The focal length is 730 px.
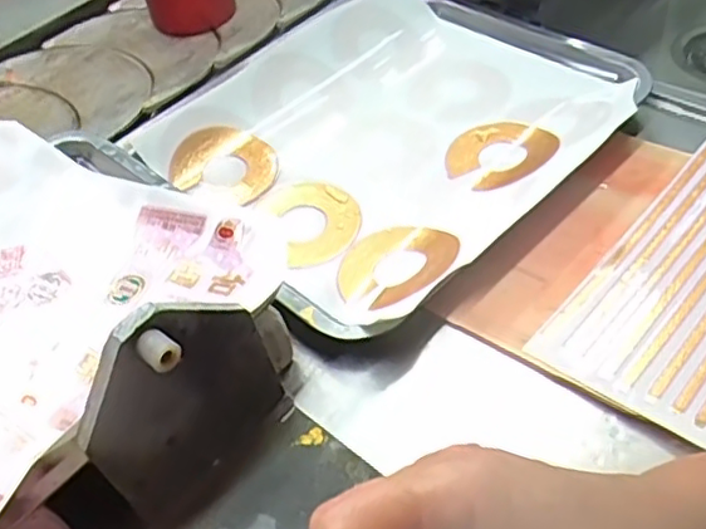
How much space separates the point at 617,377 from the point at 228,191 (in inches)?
12.77

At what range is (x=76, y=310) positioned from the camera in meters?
0.449

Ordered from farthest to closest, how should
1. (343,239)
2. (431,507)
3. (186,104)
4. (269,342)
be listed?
(186,104)
(343,239)
(269,342)
(431,507)

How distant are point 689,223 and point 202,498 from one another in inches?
13.64

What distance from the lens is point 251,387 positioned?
404 mm

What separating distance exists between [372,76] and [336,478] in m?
0.382

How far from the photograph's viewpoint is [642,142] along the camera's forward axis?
554 millimetres

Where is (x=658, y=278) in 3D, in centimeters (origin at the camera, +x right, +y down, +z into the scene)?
(18.7, 0.8, 44.7)

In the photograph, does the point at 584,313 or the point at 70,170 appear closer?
the point at 584,313

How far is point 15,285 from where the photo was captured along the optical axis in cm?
46.6

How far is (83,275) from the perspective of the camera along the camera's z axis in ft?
1.533

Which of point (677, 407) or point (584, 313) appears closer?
point (677, 407)

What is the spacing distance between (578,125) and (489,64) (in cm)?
12.4

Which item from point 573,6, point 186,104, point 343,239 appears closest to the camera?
point 343,239

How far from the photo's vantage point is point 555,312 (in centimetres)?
45.0

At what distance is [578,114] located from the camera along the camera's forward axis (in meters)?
0.570

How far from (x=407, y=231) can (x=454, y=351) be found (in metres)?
0.095

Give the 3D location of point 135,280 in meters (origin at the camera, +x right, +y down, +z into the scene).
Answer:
(-0.134, 0.010, 0.453)

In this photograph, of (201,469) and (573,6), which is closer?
(201,469)

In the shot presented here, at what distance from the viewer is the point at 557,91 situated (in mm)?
610

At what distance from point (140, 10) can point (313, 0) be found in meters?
0.177

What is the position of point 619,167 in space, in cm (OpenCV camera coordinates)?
(19.4, -7.0, 52.9)

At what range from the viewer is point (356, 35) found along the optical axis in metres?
0.677
